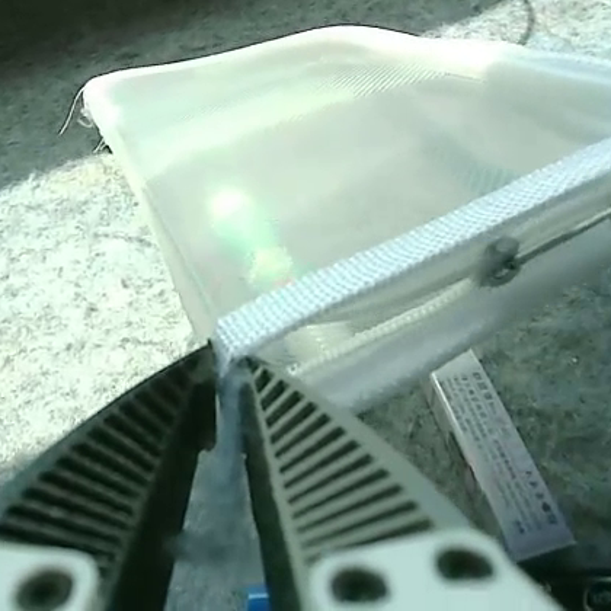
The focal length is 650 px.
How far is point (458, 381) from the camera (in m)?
0.204
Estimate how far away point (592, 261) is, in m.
0.169
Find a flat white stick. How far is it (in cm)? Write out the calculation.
Pixel: (492, 453)
Edge pixels: (472, 472), (524, 445)
Size in pixels = √((524 - 472)² + (472 - 445)²) = 59 px
Real size ≈ 1.7 cm
Distance from the camera = focal length × real size / size in pixels = 650 × 1.7 / 59 = 18.7 cm
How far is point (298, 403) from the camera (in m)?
0.110
